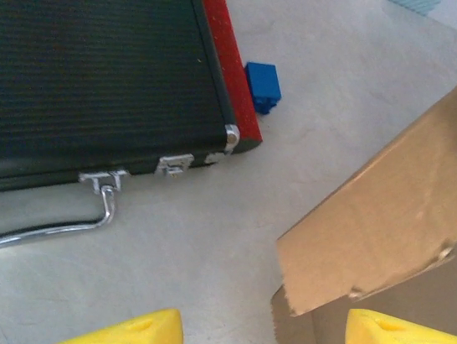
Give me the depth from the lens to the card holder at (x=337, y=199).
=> I can't tell, because I don't see any card holder.
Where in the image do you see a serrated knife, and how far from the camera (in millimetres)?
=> I'd need a view that shows the serrated knife, and this one doesn't.
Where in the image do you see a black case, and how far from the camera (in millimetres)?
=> (x=100, y=75), 224 millimetres
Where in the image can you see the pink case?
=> No pink case in view, so I can't say.
